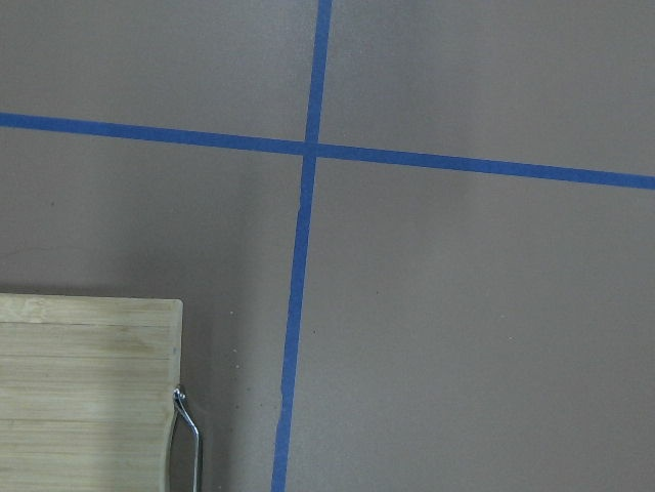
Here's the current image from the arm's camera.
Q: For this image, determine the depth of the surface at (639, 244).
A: Roughly 14.8 inches
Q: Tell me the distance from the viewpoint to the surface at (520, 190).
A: Roughly 14.6 inches
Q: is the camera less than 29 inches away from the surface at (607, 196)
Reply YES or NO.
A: YES
